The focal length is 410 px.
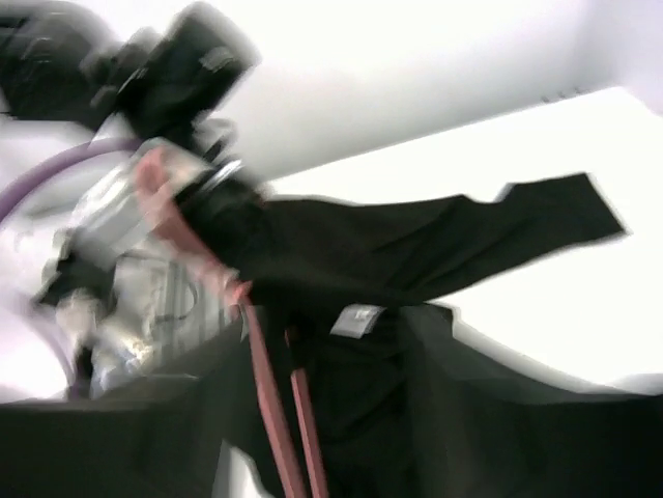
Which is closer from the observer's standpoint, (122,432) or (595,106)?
(122,432)

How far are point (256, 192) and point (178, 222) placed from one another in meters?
0.07

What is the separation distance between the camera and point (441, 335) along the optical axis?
0.12 metres

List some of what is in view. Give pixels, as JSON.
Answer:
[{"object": "small white label", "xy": [357, 321]}]

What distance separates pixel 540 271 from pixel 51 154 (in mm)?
810

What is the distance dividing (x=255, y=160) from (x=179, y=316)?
32.9cm

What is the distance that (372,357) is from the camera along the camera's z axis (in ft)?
1.29

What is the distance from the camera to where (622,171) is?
21.93 inches

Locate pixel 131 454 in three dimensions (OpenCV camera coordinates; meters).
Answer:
(-0.033, 0.033, 0.065)

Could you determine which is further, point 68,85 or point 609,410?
point 68,85

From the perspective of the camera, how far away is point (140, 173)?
0.762 feet

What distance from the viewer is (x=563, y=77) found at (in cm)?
76.2

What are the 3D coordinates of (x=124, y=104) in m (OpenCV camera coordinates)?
(-0.148, -0.103, 0.283)

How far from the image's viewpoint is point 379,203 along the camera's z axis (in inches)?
23.93

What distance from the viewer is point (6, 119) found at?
270 mm

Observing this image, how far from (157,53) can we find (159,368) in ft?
0.84

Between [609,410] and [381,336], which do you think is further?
[381,336]

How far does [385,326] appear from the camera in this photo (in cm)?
40.6
